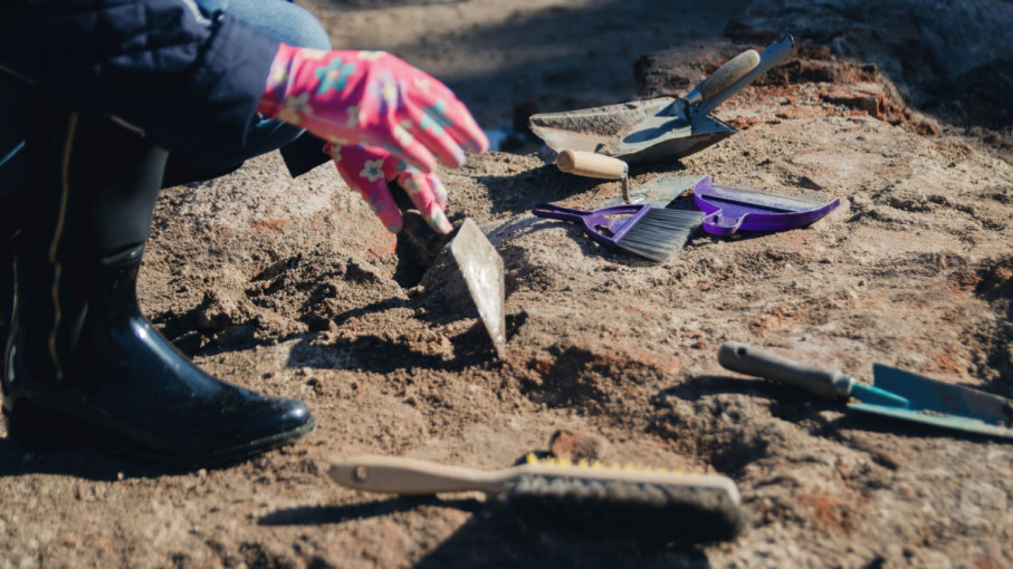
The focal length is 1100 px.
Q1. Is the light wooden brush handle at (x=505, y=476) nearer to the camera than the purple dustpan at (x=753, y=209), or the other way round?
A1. It looks like the light wooden brush handle is nearer.

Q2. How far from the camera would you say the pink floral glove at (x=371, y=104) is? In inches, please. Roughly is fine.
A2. About 31 in from the camera.

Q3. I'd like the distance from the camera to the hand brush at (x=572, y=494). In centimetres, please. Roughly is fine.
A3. Looks like 74 cm.

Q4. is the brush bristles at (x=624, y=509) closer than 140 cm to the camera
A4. yes

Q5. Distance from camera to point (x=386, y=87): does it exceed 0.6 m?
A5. yes

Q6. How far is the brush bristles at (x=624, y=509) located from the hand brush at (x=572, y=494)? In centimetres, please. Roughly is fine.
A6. Straight line: 4 cm.

